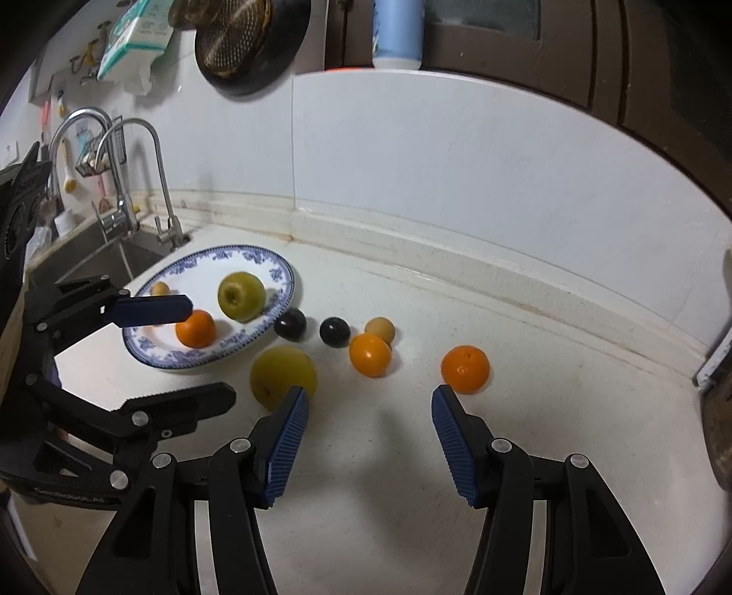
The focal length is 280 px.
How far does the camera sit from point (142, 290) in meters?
0.279

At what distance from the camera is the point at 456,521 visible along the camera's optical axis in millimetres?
143

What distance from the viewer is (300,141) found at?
1.049 feet

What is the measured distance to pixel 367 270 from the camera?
355 millimetres

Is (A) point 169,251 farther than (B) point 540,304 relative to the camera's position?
Yes

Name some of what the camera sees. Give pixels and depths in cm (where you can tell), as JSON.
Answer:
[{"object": "pan", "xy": [246, 42]}, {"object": "yellow-green pear", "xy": [283, 374], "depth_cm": 18.1}, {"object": "oranges", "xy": [370, 354], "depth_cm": 22.0}, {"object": "green apple", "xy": [242, 296], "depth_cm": 24.5}, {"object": "blue-patterned plate", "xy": [279, 274], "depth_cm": 31.8}, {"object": "small tan fruit", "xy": [159, 287], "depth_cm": 27.1}]

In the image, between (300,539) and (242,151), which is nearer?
(300,539)

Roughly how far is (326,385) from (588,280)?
32.3 centimetres

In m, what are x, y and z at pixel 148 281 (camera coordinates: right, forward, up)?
(-0.301, 0.294, 0.045)

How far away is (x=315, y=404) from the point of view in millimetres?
209

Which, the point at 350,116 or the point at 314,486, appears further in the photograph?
the point at 350,116

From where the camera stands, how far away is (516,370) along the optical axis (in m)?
0.245

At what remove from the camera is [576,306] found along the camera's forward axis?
28.1cm

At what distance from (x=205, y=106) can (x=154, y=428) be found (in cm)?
51.2

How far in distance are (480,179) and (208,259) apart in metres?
0.363

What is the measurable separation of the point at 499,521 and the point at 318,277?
0.319 m

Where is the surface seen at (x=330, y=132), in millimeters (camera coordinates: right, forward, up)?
(-50, 298, 228)

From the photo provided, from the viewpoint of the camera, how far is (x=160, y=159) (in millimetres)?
312
